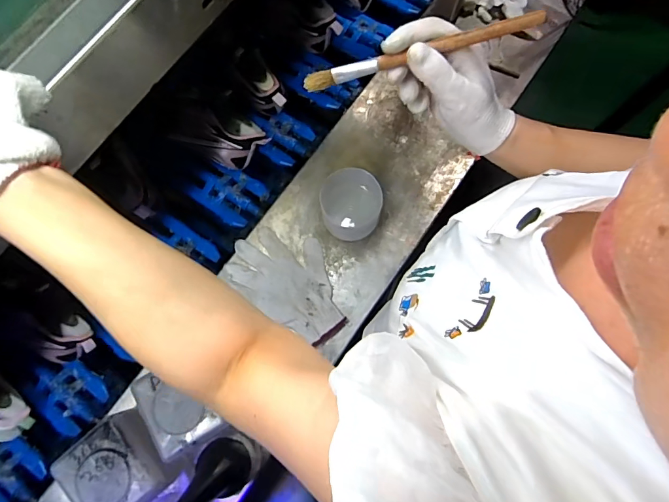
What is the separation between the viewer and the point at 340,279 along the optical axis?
2.121ft

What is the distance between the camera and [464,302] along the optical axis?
0.876 feet

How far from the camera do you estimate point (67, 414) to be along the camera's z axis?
63.9cm

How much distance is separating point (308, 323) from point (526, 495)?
0.476m

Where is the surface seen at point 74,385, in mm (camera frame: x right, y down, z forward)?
(-425, 219, 652)

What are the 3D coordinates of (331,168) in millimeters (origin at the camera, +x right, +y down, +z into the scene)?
(-6, -144, 698)

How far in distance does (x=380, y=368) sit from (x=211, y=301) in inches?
5.57

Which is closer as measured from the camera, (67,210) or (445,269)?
(67,210)

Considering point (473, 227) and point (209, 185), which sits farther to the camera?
point (209, 185)

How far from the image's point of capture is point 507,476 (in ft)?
0.513

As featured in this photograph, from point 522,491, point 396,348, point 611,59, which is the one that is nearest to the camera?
point 522,491

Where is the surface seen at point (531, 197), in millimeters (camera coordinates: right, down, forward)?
(140, -38, 287)

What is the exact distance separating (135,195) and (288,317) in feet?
1.046

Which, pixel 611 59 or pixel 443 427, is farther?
pixel 611 59

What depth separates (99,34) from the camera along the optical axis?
0.310 m

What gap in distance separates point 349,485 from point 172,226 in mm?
653

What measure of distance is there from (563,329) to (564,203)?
8.0cm

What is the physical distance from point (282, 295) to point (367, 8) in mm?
632

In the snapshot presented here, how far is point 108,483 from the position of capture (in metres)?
0.491

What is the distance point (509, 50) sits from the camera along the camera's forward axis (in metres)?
0.743

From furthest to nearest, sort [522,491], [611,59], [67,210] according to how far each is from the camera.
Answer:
[611,59] → [67,210] → [522,491]

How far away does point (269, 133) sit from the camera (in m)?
0.743

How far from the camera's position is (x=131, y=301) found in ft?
0.852
